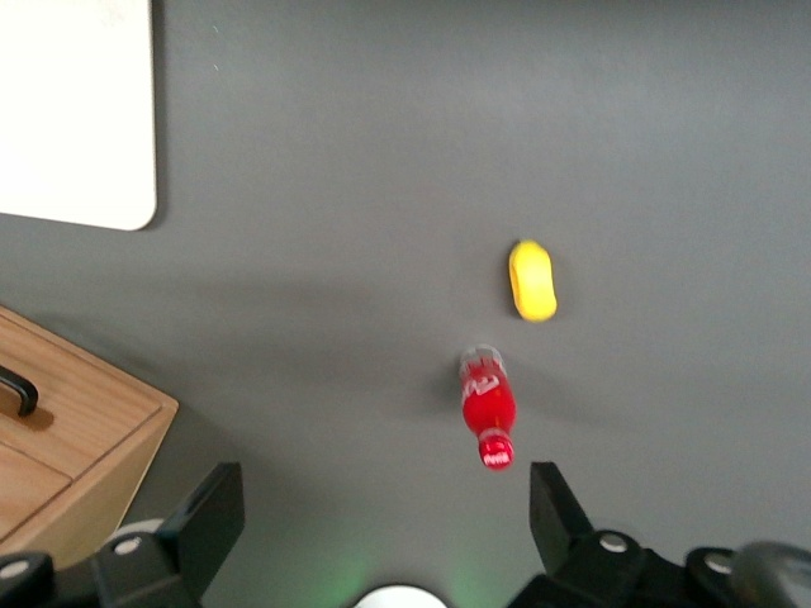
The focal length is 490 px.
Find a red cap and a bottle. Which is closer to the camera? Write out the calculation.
Red cap: at (497, 452), depth: about 39.9 cm
Bottle: at (488, 402), depth: about 45.3 cm
Comparison: 39.9 < 45.3
Closer: red cap
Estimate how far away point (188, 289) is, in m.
0.566
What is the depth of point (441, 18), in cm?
47.1
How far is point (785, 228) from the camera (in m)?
0.517
